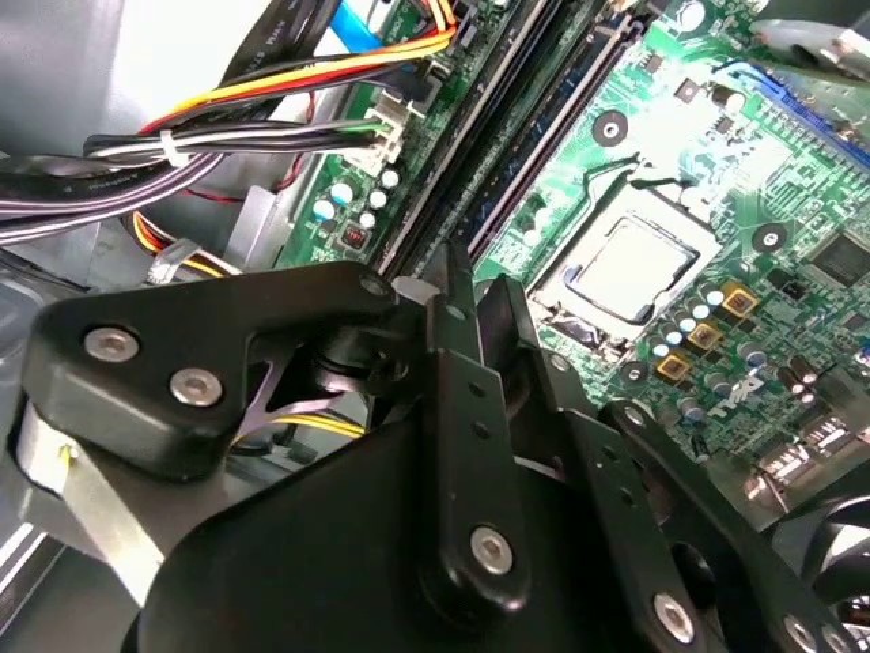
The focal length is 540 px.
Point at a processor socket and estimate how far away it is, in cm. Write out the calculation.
Pixel: (639, 250)
Opposite edges: (583, 322), (675, 204)
Apparent size = √((675 - 583)² + (322 - 204)²) = 150 px
Physical size ≈ 5.6 cm
Distance from the camera = focal length · physical size / apparent size = 540 · 5.6 / 150 = 20.2 cm
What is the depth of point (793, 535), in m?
0.20
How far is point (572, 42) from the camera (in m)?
0.17
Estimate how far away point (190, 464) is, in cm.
6.9
